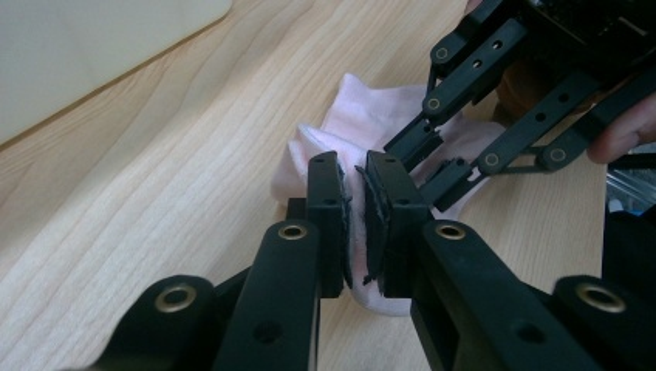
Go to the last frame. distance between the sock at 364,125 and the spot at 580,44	9.5 cm
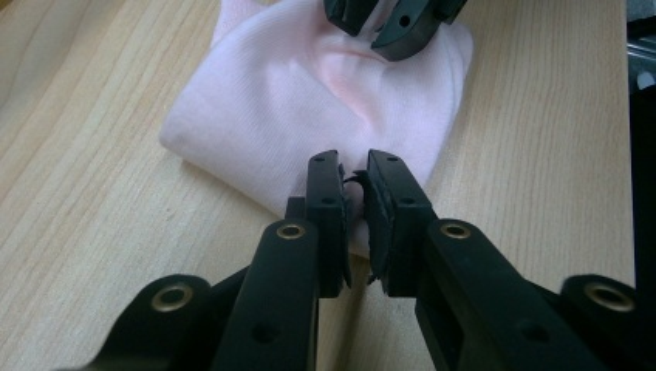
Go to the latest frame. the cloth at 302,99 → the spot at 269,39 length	2.0 cm
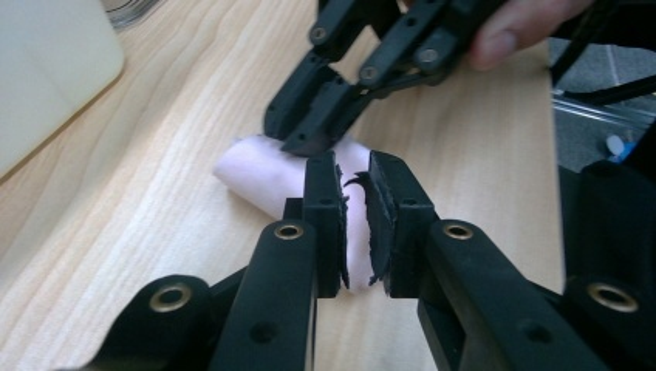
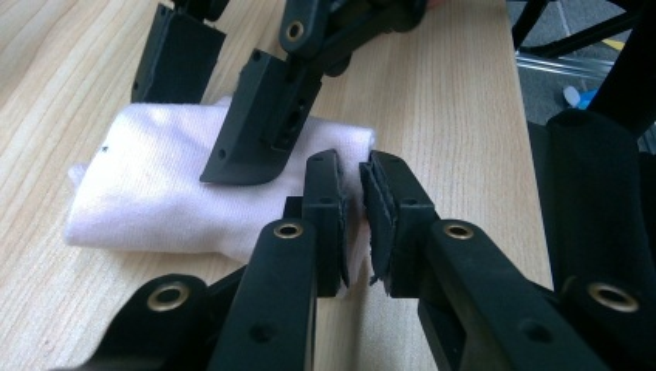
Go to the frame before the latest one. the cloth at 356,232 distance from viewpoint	11.9 cm
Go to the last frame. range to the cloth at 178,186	9.0 cm
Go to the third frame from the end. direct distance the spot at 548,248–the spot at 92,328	14.7 cm
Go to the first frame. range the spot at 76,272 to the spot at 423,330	13.0 cm
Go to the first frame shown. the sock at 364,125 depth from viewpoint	17.1 cm
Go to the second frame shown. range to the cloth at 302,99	10.3 cm
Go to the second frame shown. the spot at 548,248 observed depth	11.4 cm
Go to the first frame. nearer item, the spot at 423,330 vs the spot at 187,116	The spot at 423,330
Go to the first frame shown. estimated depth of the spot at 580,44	13.3 cm
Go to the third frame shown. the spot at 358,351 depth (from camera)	13.4 cm
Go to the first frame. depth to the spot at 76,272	12.8 cm
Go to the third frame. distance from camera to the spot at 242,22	24.2 cm
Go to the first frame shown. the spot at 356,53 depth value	22.5 cm
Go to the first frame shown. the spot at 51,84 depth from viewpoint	14.4 cm
